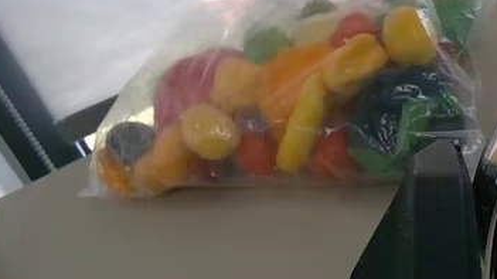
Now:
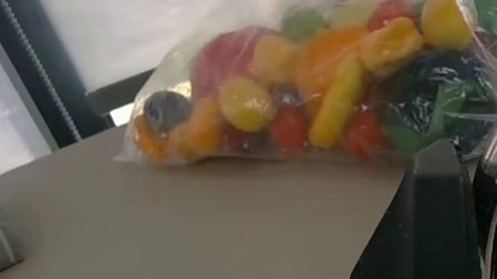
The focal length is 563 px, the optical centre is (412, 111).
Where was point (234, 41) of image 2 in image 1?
[194, 66]
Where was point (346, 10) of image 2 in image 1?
[308, 27]
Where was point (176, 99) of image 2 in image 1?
[138, 130]
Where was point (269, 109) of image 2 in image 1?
[233, 137]
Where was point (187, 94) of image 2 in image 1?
[150, 123]
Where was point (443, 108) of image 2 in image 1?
[408, 127]
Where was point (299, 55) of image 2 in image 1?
[261, 78]
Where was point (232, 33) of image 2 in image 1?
[193, 57]
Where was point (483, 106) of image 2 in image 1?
[449, 123]
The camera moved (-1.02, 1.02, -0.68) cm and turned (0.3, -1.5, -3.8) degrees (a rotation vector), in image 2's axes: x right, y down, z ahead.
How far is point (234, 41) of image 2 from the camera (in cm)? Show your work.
Match in image 1: (194, 66)
Lens distortion: small
Without the rotation = (194, 66) rotated by (-0.3, 1.5, 3.8) degrees = (214, 56)
Shift in x = 214 - 234 = -20 px
Pixels from centre = 214 - 412 = -198 px
Depth = (focal length · move right - pixels from centre · move ahead) / shift = (563 · (-1.02) - (-198) · (-0.68)) / (-20) = (-574.26 - 134.64) / (-20) = -708.9 / (-20) = 35.4 cm
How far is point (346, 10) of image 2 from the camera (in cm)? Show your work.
Match in image 1: (308, 27)
Lens distortion: small
Without the rotation = (308, 27) rotated by (-0.3, 1.5, 3.8) degrees = (329, 24)
Shift in x = 329 - 346 = -17 px
Pixels from centre = 329 - 412 = -83 px
Depth = (focal length · move right - pixels from centre · move ahead) / shift = (563 · (-1.02) - (-83) · (-0.68)) / (-17) = (-574.26 - 56.44) / (-17) = -630.7 / (-17) = 37.1 cm
